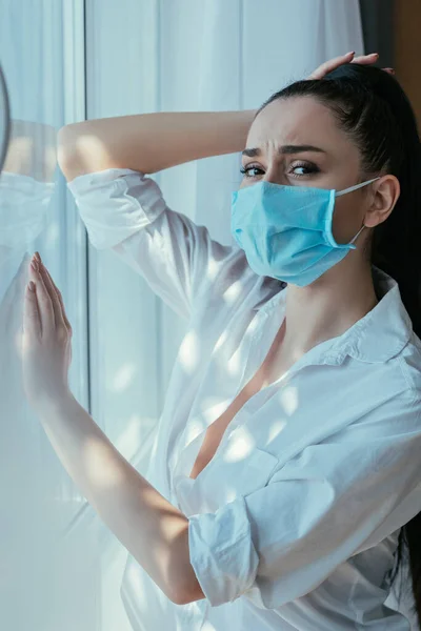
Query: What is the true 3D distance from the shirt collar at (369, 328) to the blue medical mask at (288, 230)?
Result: approx. 14.0cm
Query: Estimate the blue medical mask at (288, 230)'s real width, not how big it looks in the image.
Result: approx. 14.1cm
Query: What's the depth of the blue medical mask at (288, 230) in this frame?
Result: approx. 137.9cm
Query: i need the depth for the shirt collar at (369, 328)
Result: approx. 137.6cm
